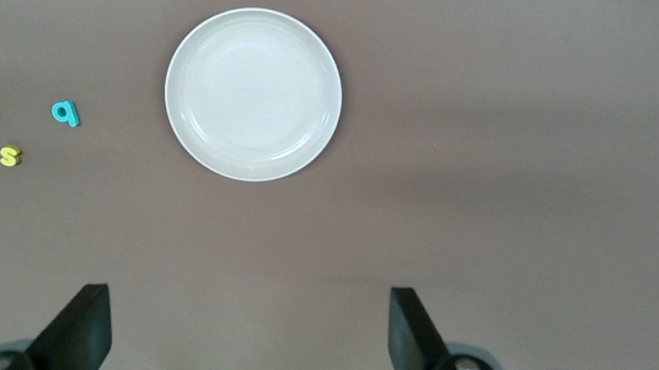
Please say if the plate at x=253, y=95 is on the left or right of the tool.
left
In the wrist image, what vertical offset does the plate have from the end effector's pointing axis?
4.8 cm up
